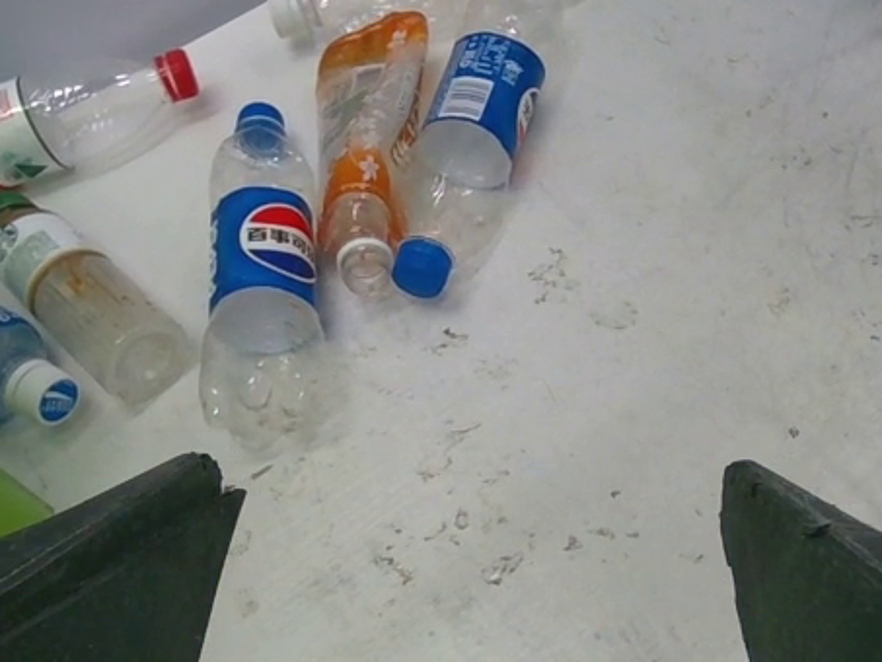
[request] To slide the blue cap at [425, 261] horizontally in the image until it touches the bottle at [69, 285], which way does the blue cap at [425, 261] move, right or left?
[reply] Left
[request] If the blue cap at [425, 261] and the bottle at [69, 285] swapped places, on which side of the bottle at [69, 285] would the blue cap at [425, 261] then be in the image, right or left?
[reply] Left
